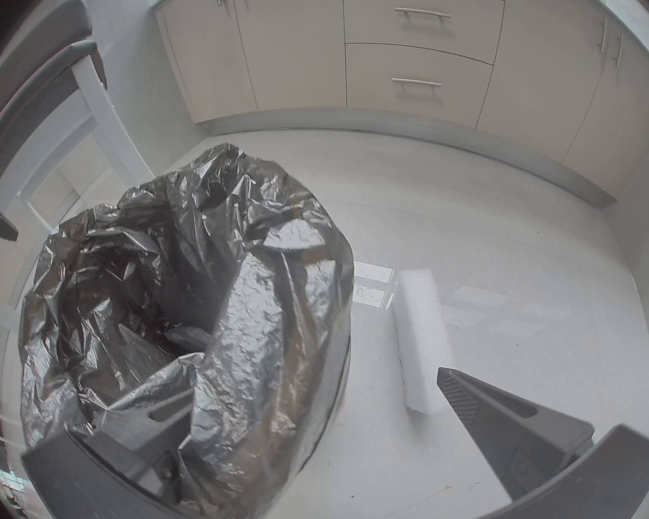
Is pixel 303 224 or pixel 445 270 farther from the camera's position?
pixel 445 270

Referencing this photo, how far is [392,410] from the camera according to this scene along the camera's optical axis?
223 mm

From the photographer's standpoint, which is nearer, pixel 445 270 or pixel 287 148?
pixel 445 270

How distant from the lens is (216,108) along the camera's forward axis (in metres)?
0.742

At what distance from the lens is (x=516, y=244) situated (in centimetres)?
35.6

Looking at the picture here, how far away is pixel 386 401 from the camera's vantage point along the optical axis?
23.2cm

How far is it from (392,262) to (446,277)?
0.107 meters

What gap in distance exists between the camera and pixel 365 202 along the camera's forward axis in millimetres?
469

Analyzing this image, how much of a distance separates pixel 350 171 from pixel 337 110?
329mm

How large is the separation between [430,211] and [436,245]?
0.105 m

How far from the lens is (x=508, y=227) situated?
38.6cm

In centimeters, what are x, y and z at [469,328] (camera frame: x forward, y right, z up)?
(27.2, 24.1, -11.3)

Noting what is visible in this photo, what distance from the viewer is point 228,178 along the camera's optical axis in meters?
0.101

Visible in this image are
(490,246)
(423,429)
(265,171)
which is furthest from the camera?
(490,246)

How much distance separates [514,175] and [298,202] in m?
0.882

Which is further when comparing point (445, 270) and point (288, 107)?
point (288, 107)

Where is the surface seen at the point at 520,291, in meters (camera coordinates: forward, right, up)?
(0.292, 0.393, -0.058)

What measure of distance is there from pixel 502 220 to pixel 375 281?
400 mm

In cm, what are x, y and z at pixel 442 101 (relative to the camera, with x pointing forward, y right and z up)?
(48.5, 36.4, 51.4)

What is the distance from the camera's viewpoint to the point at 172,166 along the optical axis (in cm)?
79.4

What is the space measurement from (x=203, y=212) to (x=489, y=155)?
93.0 cm

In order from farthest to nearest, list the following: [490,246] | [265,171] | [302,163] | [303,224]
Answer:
[302,163]
[490,246]
[265,171]
[303,224]

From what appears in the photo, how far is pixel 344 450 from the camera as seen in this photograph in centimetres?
19.9
